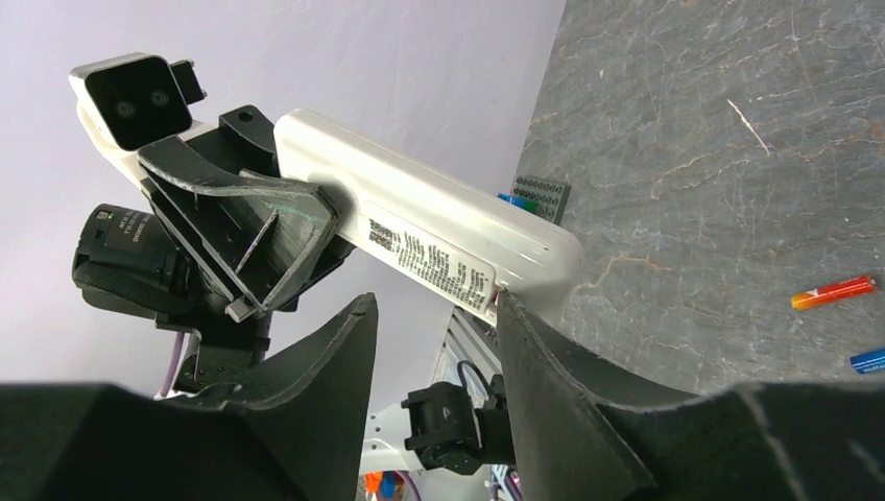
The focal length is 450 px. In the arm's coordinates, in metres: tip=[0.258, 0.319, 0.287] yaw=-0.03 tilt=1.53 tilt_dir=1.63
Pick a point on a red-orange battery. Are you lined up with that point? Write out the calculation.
Red-orange battery: pixel (858, 286)
Going straight down, the gripper lands at: (483, 312)
Offset right in the image ≈ 0.010 m
Offset up in the image ≈ 0.059 m
Image right, in the arm's axes = (cos(yaw), sin(yaw)) = (cos(-0.03), sin(-0.03)) = (1.000, -0.030)
Image up, in the arm's axes = (-sin(yaw), cos(yaw)) = (0.030, 1.000)
Move = offset right × image right + offset up × image up = 0.010 × (1.000, -0.030) + 0.059 × (0.030, 1.000) = (0.012, 0.059) m
Target = tip + move = (0.258, 0.319) + (0.012, 0.059) = (0.270, 0.378) m
Distance to move = √(0.012² + 0.059²) = 0.060 m
Lined up (within 0.02 m)? 0.060 ≥ 0.02, so no
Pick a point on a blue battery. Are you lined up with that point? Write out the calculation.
Blue battery: pixel (867, 362)
Going straight down, the gripper lands at: (483, 312)
Offset right in the image ≈ -0.005 m, ignoring height (the point only appears right of the landing spot because of the viewpoint)
Offset up in the image ≈ 0.019 m, ignoring height (the point only appears below the landing spot because of the viewpoint)
Image right, in the arm's axes = (cos(yaw), sin(yaw)) = (cos(-0.03), sin(-0.03)) = (1.000, -0.030)
Image up, in the arm's axes = (-sin(yaw), cos(yaw)) = (0.030, 1.000)
Move = offset right × image right + offset up × image up = -0.005 × (1.000, -0.030) + 0.019 × (0.030, 1.000) = (-0.004, 0.019) m
Target = tip + move = (0.258, 0.319) + (-0.004, 0.019) = (0.254, 0.338) m
Distance to move = √((-0.004)² + 0.019²) = 0.019 m
Lined up (within 0.02 m)? 0.019 < 0.02, so yes
